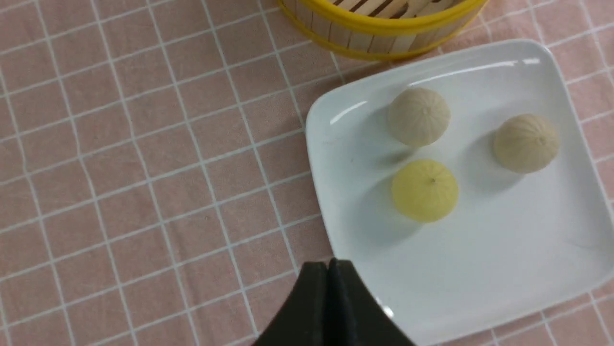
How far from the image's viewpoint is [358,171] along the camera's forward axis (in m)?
0.38

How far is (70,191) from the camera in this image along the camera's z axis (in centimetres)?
37.7

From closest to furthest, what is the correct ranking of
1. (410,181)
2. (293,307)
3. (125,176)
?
(293,307), (410,181), (125,176)

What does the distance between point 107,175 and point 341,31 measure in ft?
0.78

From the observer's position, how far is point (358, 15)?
33.8 centimetres

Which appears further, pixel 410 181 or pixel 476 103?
pixel 476 103

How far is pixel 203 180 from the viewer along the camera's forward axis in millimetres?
383

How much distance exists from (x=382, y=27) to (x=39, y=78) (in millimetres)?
304

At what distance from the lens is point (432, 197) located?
1.058ft

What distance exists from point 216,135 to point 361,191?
139 millimetres

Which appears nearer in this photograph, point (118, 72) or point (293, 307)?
point (293, 307)

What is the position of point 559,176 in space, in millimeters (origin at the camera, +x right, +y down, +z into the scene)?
(224, -2, 390)

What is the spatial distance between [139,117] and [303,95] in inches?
5.82

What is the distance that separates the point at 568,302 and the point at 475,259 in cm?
9.3

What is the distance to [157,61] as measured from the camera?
15.53 inches

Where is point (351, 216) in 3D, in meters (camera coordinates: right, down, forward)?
(0.036, 0.032, 0.372)

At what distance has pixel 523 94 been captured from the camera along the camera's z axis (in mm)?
396

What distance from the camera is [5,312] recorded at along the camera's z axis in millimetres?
360

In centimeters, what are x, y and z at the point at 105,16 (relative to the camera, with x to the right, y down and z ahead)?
(-18.6, -14.8, 39.8)

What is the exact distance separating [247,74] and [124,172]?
13.9 centimetres

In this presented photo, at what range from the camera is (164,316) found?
0.37 meters

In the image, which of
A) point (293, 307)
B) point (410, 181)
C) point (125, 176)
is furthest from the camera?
point (125, 176)

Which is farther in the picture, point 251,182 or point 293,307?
point 251,182
